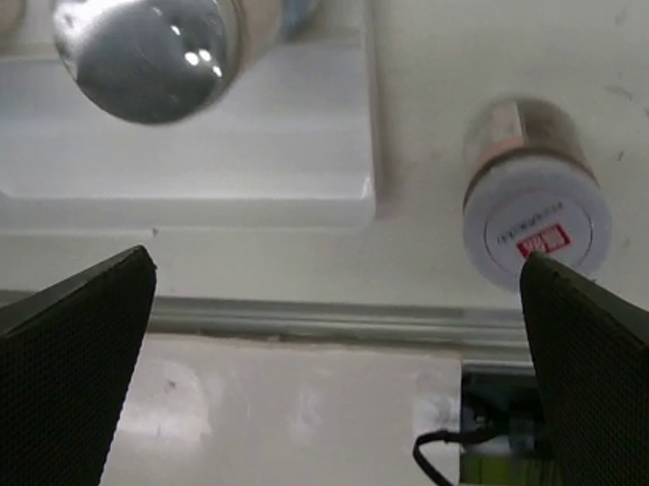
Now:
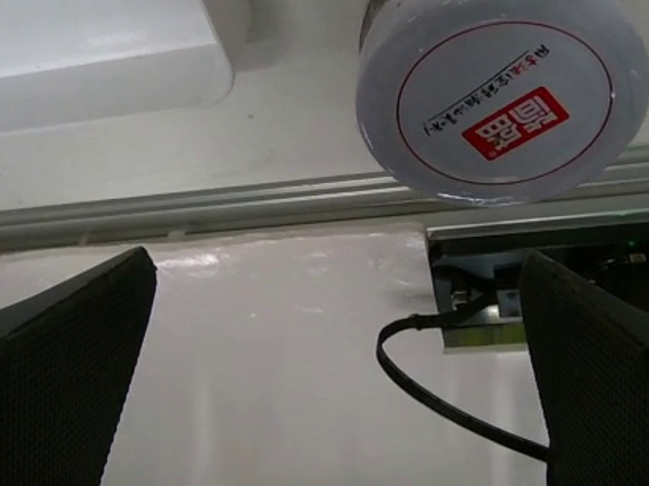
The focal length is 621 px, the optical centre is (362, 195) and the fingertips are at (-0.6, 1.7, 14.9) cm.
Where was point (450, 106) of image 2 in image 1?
[512, 228]
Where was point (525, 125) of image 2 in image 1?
[548, 244]
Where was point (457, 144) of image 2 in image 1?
[513, 251]
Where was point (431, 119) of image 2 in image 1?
[502, 234]
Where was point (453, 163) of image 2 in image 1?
[509, 262]
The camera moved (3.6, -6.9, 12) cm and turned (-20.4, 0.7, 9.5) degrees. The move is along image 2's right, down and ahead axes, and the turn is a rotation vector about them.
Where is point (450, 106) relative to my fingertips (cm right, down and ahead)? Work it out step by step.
Match in image 1: (512, 228)
Lens distortion: small
With the camera's turn undone = (512, 228) rotated by (20.4, -0.7, -9.5) degrees = (496, -25)
Parallax in y = -25 - 106 = -131 px
Pixels from centre = -25 - 195 = -220 px
Depth = (focal length * move down - pixels from centre * move ahead) / parallax = (621 * (-6.9) - (-220) * 12) / (-131) = (-4284.9 - (-2640)) / (-131) = -1644.9 / (-131) = 12.6 cm
Right of the camera = (x - centre x) * depth / focal length = (450 - 362) * 12.6 / 621 = 1.8 cm
Down from the camera = (y - centre y) * depth / focal length = (106 - 195) * 12.6 / 621 = -1.8 cm
From the fingertips = (right, down, depth) - fingertips = (1.8, -1.8, 12.6) - (-0.6, 1.7, 14.9) = (2.4, -3.5, -2.3) cm
If I closed now, would that point be between the fingertips? no
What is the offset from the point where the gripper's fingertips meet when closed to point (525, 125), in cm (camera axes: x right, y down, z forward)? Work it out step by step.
Match in image 1: (548, 244)
Lens distortion: small
With the camera's turn undone = (548, 244) rotated by (20.4, -0.7, -9.5) degrees = (535, -13)
Parallax in y = -13 - 125 = -138 px
Pixels from centre = -13 - 195 = -208 px
Depth = (focal length * move down - pixels from centre * move ahead) / parallax = (621 * (-6.9) - (-208) * 12) / (-138) = (-4284.9 - (-2496)) / (-138) = -1788.9 / (-138) = 13.0 cm
Right of the camera = (x - centre x) * depth / focal length = (525 - 362) * 13.0 / 621 = 3.4 cm
Down from the camera = (y - centre y) * depth / focal length = (125 - 195) * 13.0 / 621 = -1.5 cm
From the fingertips = (right, down, depth) - fingertips = (3.4, -1.5, 13.0) - (-0.6, 1.7, 14.9) = (4.0, -3.2, -1.9) cm
If I closed now, would that point be between the fingertips? no
